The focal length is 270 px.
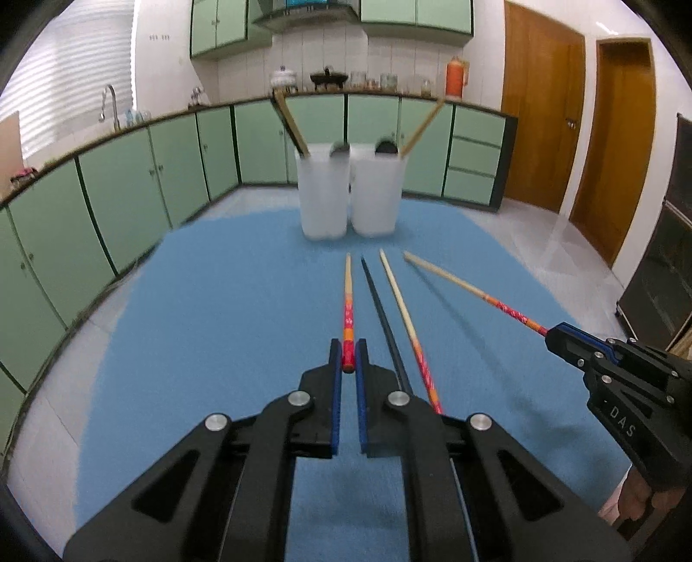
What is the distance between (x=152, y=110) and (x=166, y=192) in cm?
91.9

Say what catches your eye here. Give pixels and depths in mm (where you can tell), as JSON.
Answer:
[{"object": "blue table", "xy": [216, 328], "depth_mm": 247}, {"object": "wood-and-red chopstick", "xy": [349, 303]}, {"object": "black chopstick", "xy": [382, 311], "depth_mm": 268}]

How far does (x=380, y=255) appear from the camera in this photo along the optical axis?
349mm

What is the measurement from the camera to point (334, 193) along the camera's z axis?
1.118ft

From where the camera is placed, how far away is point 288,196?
6.204 ft

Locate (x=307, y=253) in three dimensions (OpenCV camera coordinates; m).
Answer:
(-0.055, -0.041, 0.356)

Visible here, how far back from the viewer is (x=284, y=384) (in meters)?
0.204

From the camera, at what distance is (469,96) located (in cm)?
168.0

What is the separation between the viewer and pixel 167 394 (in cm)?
18.3

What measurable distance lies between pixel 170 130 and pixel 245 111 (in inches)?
28.55

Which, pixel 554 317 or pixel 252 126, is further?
pixel 252 126

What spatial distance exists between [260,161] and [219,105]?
61.2 cm

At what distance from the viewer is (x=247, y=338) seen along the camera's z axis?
0.240 metres

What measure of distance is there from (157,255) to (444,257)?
45.2cm

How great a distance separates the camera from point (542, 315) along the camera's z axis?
26.6 cm

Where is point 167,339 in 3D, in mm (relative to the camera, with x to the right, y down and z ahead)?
(-191, 59, 231)

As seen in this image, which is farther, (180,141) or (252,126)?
(252,126)
